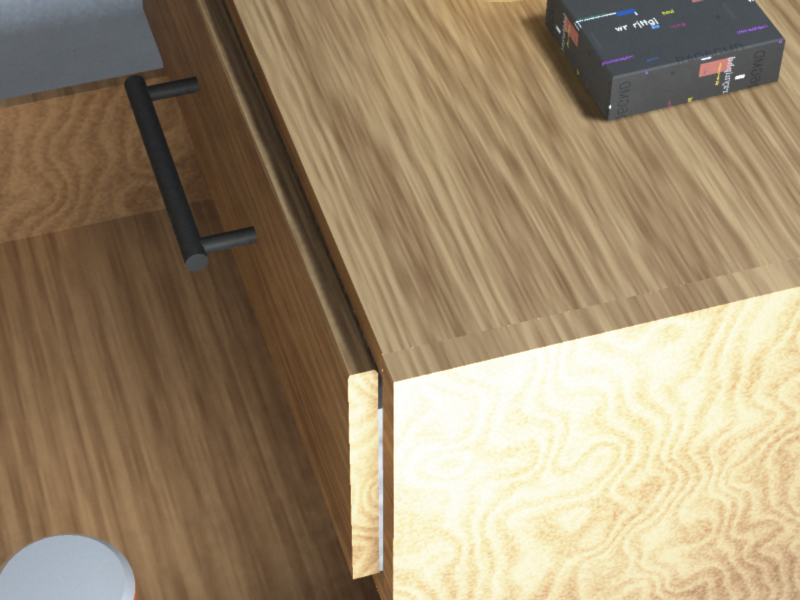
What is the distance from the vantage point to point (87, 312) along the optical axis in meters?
1.151

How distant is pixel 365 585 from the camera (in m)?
1.013

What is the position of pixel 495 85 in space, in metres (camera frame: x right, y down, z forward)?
(0.042, -0.094, 0.836)

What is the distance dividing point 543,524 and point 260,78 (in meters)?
0.233

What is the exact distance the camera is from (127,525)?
1040mm

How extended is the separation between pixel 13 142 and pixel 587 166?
0.461m

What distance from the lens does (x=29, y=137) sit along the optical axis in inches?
44.92

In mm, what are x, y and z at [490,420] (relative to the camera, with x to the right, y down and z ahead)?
(35, 47, 749)

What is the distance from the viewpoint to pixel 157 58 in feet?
4.422

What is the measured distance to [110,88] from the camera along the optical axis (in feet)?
3.721

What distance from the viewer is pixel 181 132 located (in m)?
1.175

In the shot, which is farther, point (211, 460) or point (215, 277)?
point (215, 277)

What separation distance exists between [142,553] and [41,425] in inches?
4.37

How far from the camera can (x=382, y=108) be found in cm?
82.5

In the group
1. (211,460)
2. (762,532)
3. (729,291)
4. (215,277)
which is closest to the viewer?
(729,291)

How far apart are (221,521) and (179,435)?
0.067 metres

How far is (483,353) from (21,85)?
69.1cm

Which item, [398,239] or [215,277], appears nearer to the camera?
[398,239]

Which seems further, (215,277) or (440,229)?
(215,277)

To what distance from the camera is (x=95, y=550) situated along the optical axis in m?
0.878

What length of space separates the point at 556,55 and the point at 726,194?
111mm

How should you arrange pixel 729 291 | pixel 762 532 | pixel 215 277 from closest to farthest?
pixel 729 291
pixel 762 532
pixel 215 277

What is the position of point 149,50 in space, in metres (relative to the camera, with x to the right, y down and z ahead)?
(-0.177, -0.176, 1.354)
